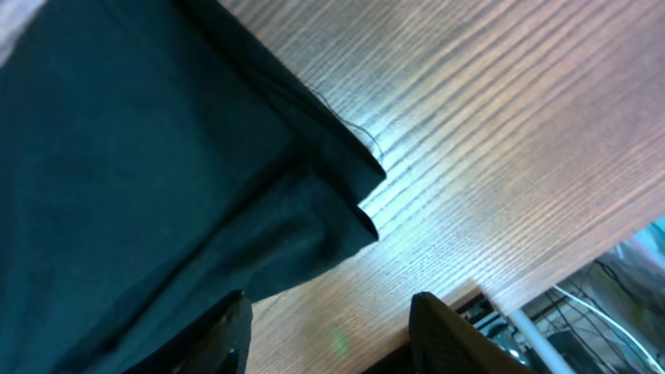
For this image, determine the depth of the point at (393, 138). 0.189 meters
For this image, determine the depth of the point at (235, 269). 0.214 meters
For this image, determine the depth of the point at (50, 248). 0.179 meters
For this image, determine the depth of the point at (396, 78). 0.170 meters
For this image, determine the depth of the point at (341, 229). 0.214 meters
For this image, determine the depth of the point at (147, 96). 0.150 meters
